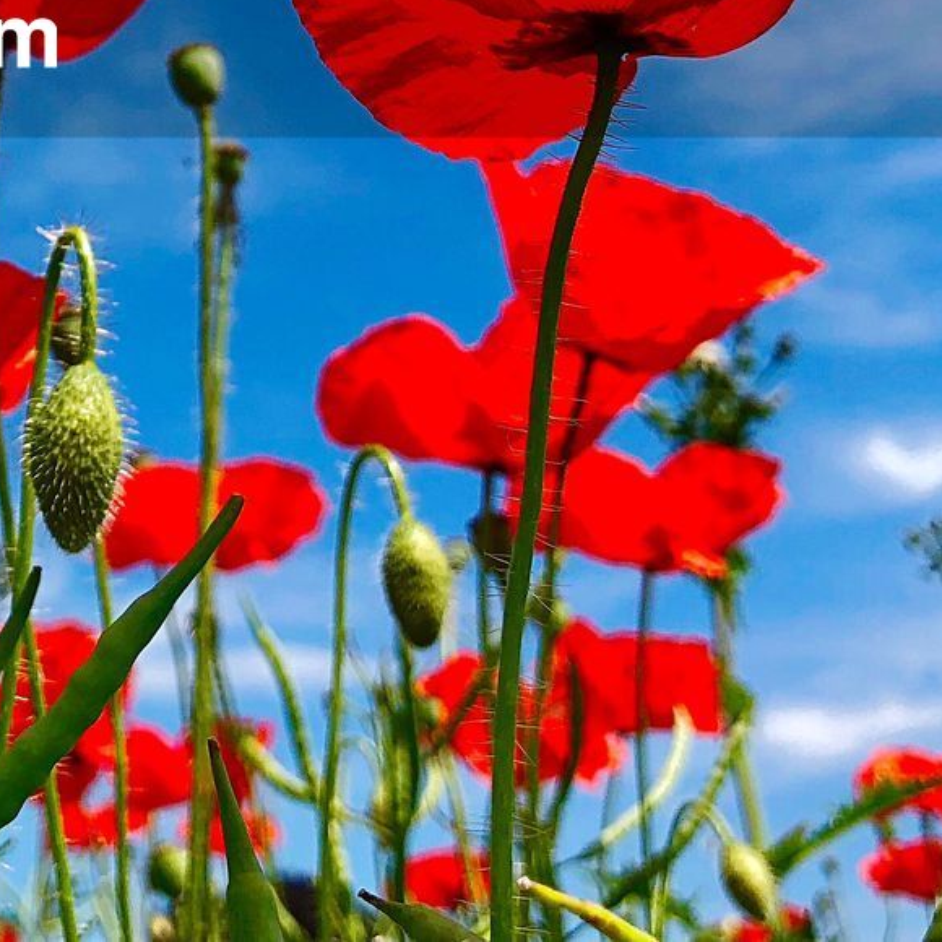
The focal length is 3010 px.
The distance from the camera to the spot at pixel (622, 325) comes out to 17.0 inches.
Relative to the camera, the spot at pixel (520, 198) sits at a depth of 14.2 inches.
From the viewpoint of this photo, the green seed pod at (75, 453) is 13.8 inches away.
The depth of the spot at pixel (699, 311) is 16.8 inches.
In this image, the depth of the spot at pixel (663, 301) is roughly 16.9 inches.
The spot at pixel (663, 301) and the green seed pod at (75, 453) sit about 4.6 inches from each other.
